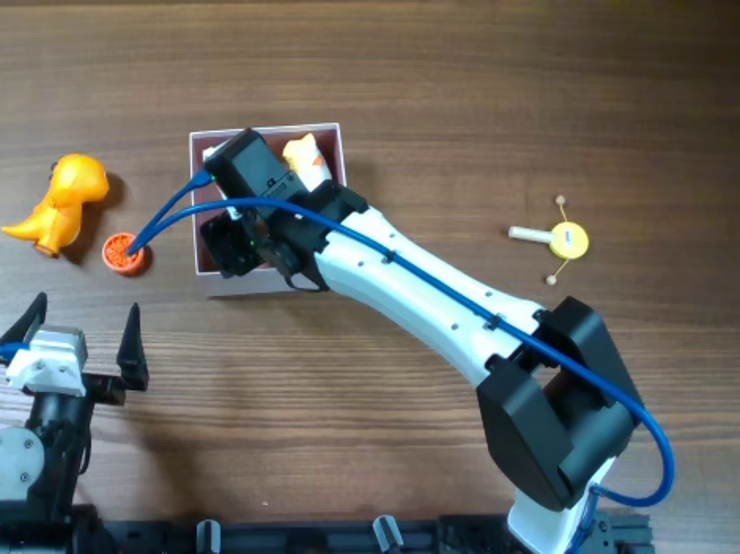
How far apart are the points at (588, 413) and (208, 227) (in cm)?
42.5
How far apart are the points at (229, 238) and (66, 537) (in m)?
0.33
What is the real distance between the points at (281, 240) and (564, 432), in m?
0.26
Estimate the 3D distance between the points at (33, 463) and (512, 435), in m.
0.38
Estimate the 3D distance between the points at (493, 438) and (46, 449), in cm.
36.1
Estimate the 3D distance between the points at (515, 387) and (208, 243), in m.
0.41
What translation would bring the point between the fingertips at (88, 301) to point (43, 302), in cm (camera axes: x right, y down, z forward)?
-4.8, 0.2, 0.2
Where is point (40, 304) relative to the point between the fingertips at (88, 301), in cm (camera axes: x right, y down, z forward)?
-4.9, 0.3, -0.7
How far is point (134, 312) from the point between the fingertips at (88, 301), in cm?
5.4
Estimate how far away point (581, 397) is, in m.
0.49
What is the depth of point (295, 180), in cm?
63.8
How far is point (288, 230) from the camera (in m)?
0.58
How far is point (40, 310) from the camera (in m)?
0.75
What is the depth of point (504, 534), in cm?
71.3
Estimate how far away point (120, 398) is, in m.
0.72
